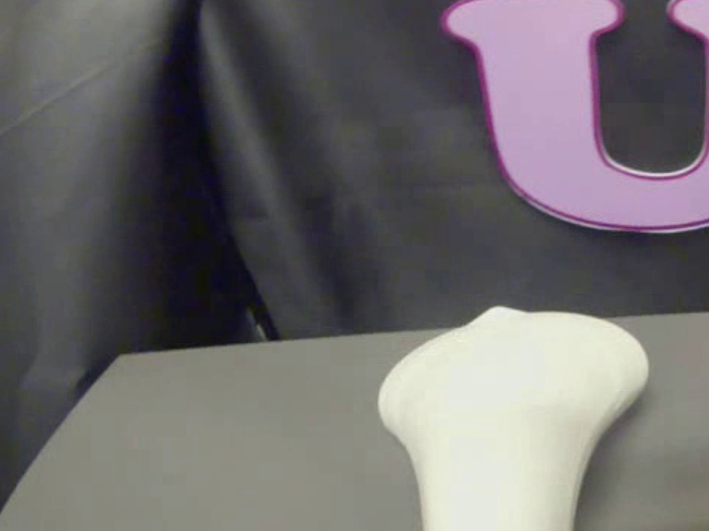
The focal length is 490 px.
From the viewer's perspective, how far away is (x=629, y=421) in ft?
0.58

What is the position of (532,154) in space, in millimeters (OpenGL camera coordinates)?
(170, 137, -469)

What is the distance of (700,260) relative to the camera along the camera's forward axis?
45.4 cm

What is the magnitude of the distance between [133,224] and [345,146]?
224 mm

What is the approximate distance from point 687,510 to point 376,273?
0.45 metres

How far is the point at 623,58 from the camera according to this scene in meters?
0.39

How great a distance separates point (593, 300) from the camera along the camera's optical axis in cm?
53.0

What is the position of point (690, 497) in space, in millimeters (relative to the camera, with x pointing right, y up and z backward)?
(122, -96, -130)

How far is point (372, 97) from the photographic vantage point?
18.51 inches

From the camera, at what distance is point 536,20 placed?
0.39m

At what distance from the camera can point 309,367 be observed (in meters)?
0.30

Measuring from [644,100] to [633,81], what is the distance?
2.6cm

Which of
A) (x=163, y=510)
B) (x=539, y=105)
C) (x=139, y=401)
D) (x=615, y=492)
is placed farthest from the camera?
(x=539, y=105)

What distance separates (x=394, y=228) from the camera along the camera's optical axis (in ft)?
1.75

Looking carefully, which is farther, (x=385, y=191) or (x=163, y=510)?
(x=385, y=191)

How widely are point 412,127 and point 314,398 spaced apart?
13.18 inches

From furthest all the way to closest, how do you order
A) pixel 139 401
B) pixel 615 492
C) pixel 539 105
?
pixel 539 105 → pixel 139 401 → pixel 615 492

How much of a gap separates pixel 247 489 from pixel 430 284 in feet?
1.28

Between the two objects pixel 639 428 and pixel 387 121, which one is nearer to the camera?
pixel 639 428

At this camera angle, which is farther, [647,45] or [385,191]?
[385,191]

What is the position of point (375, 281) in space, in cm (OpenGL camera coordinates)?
(2.4, -2.0, -56.6)

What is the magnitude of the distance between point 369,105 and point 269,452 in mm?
381

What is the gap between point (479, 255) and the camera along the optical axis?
539 mm
